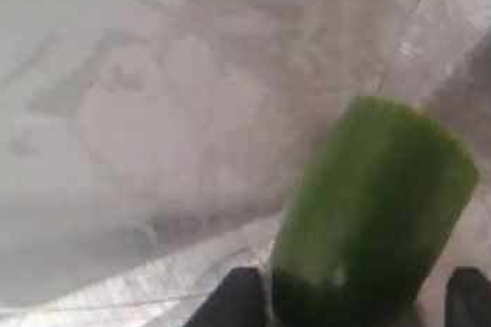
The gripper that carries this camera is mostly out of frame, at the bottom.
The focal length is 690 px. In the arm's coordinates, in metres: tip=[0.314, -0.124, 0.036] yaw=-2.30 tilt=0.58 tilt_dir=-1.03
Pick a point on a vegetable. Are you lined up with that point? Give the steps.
Vegetable: pixel (371, 222)
Going straight down, the gripper lands at: (356, 318)
Offset right in the picture ≈ 0.001 m
Offset up in the picture ≈ 0.016 m
Picture right, in the arm's axes = (cos(yaw), sin(yaw)) = (cos(-2.30), sin(-2.30)) = (-0.666, -0.746)
Picture up, in the arm's axes = (-sin(yaw), cos(yaw)) = (0.746, -0.666)
Move = offset right × picture right + offset up × picture up = 0.001 × (-0.666, -0.746) + 0.016 × (0.746, -0.666) = (0.011, -0.011) m
Goal = tip + move = (0.314, -0.124) + (0.011, -0.011) = (0.325, -0.135) m
Length of the move = √(0.011² + (-0.011)²) = 0.016 m
Lined up (within 0.02 m)? 0.016 < 0.02, so yes
